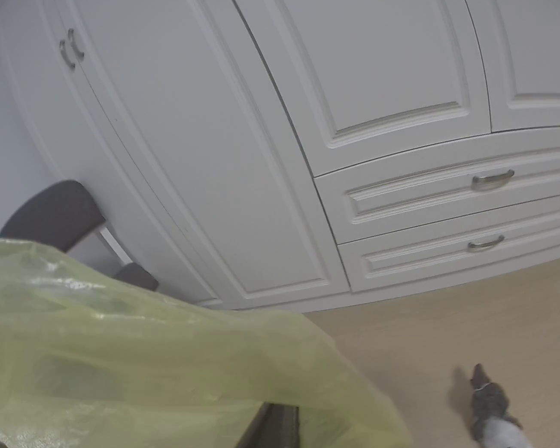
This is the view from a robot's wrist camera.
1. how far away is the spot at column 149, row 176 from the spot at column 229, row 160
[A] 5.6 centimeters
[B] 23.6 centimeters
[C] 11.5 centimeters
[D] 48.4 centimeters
[B] 23.6 centimeters
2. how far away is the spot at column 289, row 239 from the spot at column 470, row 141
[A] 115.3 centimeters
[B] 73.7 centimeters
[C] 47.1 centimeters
[C] 47.1 centimeters
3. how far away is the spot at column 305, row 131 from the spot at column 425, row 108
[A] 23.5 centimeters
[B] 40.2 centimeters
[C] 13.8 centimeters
[A] 23.5 centimeters
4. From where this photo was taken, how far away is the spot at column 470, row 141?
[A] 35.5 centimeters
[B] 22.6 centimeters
[A] 35.5 centimeters
